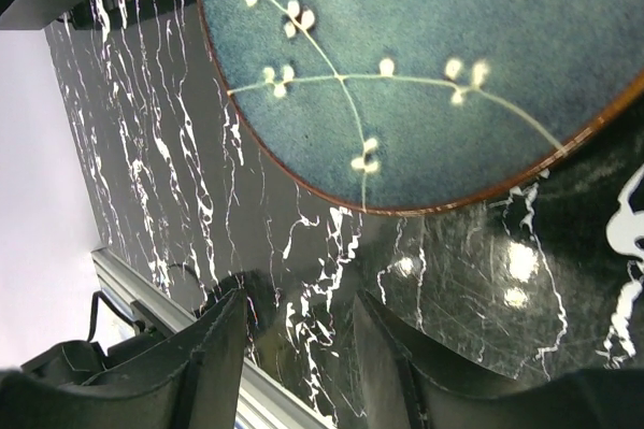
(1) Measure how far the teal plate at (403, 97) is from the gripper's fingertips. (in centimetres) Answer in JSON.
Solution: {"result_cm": 8.5}
